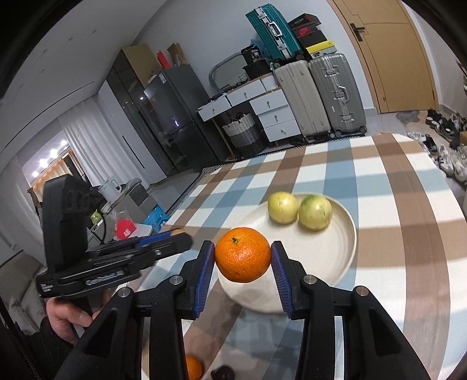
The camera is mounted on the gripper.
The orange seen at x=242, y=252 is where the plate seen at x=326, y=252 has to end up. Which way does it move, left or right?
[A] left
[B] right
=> [A] left
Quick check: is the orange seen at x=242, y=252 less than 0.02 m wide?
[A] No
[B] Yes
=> [A] No
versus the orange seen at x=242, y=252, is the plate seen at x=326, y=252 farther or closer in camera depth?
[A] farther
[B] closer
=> [A] farther
